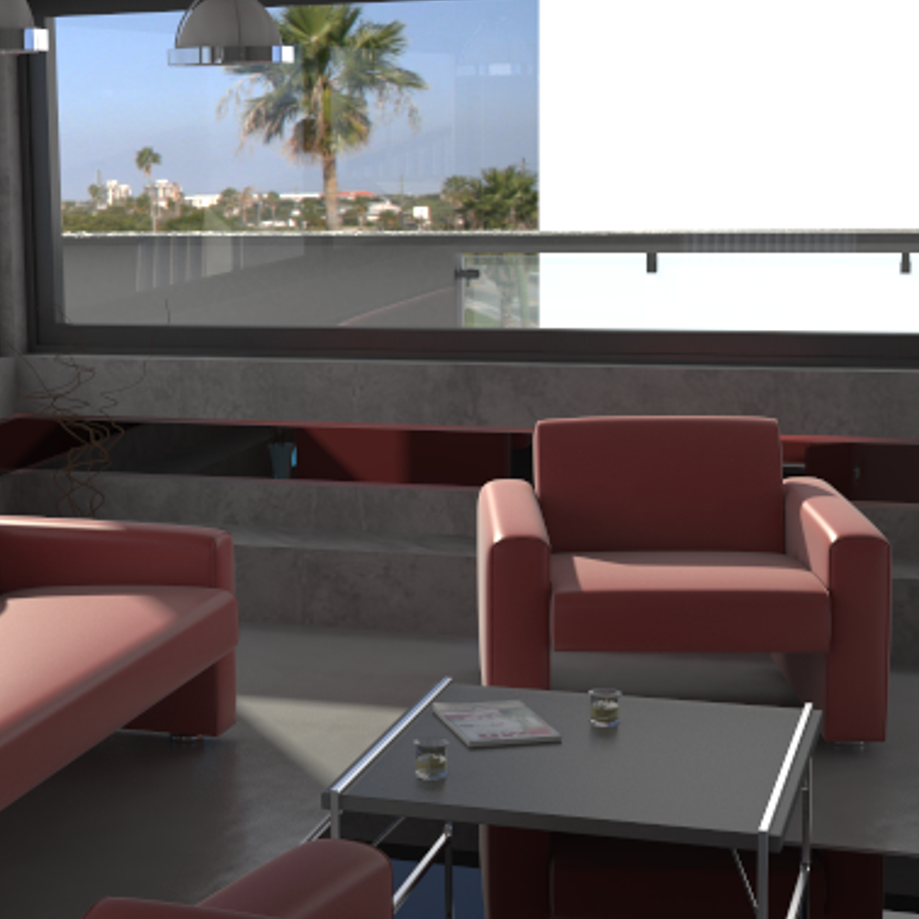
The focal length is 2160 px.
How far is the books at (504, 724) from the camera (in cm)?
530.3
